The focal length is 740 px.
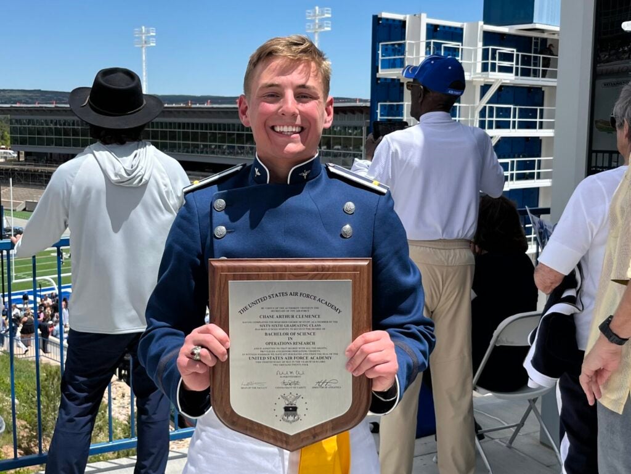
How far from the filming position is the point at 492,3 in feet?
159

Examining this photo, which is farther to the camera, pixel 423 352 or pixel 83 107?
pixel 83 107

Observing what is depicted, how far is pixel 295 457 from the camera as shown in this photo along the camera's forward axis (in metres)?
1.59

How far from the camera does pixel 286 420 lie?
1.48 meters

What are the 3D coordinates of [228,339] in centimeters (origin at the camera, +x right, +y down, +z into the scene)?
(-17, 20, 142)

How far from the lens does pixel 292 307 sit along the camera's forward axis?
1.43m

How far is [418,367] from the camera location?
162 cm

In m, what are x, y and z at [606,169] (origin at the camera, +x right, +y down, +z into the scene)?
(1.46, -0.34, 3.68)

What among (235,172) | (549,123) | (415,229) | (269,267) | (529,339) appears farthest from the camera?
(549,123)

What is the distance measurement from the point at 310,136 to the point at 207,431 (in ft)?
2.31

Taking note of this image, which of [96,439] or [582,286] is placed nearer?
[582,286]

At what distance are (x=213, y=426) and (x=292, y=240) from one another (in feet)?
1.50

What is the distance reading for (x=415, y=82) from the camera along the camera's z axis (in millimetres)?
3520

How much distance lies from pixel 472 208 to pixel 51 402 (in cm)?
585

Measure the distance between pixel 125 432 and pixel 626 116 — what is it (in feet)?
24.7

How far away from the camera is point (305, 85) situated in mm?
1601

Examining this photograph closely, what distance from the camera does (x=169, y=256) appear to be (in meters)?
1.64

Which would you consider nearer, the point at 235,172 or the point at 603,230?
the point at 235,172

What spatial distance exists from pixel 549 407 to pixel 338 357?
113 inches

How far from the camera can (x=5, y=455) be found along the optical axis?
6.88 meters

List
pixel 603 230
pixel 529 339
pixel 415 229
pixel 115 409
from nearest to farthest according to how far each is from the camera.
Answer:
pixel 603 230 → pixel 529 339 → pixel 415 229 → pixel 115 409

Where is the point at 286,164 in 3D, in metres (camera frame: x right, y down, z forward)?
(-0.07, -0.16, 1.67)

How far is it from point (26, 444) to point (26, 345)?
513 inches
